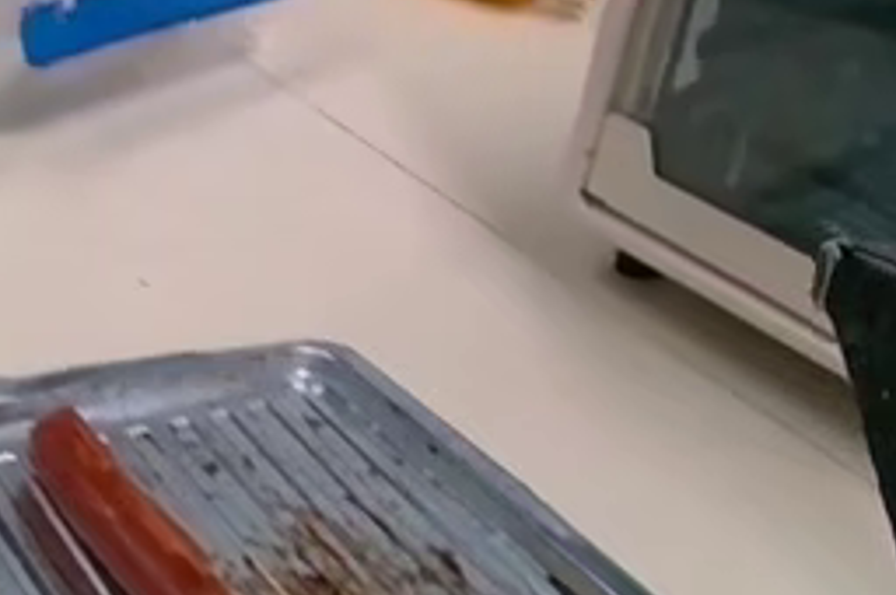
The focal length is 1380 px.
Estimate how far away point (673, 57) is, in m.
0.429
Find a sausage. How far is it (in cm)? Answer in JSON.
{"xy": [117, 519], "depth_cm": 30.0}
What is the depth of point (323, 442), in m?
0.360
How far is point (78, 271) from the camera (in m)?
0.430
